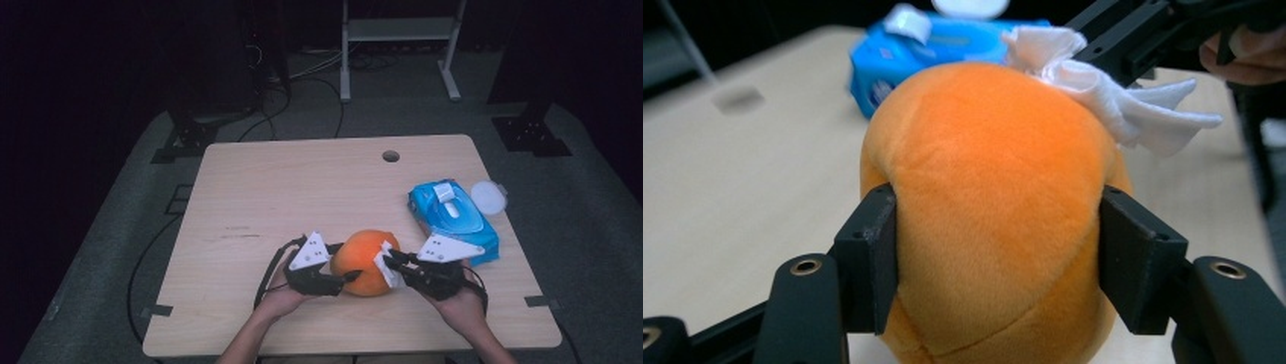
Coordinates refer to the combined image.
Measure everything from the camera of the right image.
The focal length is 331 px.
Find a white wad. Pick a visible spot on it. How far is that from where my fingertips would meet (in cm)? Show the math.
Where the fingertips would meet: pixel (992, 203), depth ≈ 11.4 cm
White wad: pixel (1098, 84), depth ≈ 11.0 cm
Ahead = object depth - fingertip depth = 11.0 - 11.4 = -0.4 cm
Right of the fingertips ≈ 3.5 cm
Down from the fingertips ≈ -4.0 cm
Distance = sqrt(ahead^2 + right^2 + down^2) = sqrt((-0.4)^2 + 3.5^2 + (-4.0)^2) = 5.3 cm
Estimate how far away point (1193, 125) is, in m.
0.119
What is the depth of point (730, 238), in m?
0.232
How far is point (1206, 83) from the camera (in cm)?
36.8
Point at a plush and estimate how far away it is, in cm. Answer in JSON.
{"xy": [992, 198], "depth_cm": 7.6}
